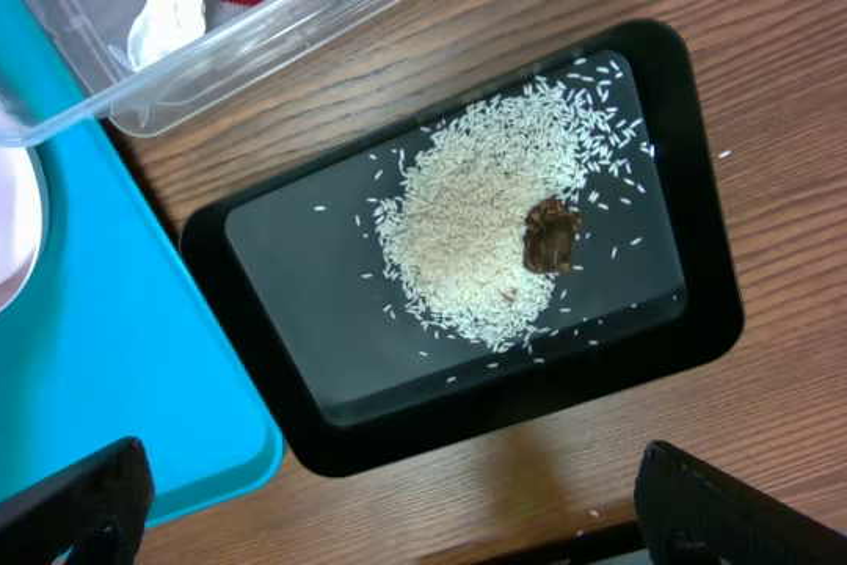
- Can I get the width of the black tray at <369, 402>?
- 0.194 m wide.
- How far does the black tray at <369, 402> extend at its longest?
- About 0.283 m.
